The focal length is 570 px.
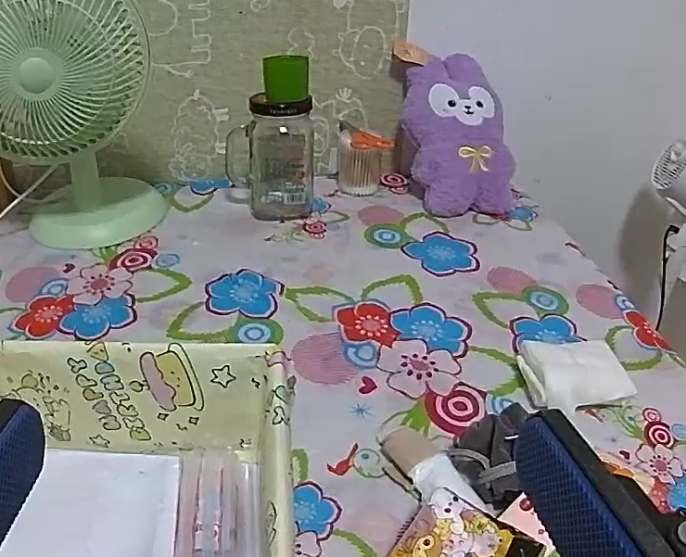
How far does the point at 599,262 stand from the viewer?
98.8cm

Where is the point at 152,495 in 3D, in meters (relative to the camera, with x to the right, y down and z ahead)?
(-0.112, 0.134, 0.315)

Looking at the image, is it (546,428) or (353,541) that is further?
(353,541)

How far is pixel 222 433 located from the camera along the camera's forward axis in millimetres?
336

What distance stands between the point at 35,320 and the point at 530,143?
2.381 feet

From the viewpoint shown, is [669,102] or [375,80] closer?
[375,80]

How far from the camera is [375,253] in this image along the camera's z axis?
613mm

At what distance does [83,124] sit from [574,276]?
0.53 metres

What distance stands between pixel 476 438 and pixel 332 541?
0.11 m

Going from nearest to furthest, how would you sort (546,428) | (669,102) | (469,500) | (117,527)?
(546,428)
(117,527)
(469,500)
(669,102)

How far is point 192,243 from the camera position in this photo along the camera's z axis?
61.5cm

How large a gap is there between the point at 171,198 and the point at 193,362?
448 millimetres

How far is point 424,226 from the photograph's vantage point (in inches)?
26.44

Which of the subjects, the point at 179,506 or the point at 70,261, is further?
the point at 70,261

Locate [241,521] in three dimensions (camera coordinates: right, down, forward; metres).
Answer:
(-0.054, 0.138, 0.300)

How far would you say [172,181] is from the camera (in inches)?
30.12

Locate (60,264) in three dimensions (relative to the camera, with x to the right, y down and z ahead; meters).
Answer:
(-0.303, -0.012, 0.563)

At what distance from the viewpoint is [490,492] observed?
33.4 centimetres

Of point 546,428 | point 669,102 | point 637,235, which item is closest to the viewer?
point 546,428

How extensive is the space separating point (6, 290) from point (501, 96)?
0.70m

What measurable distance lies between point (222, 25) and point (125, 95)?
8.96 inches

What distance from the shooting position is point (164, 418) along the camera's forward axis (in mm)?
326

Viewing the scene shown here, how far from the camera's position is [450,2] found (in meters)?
0.71
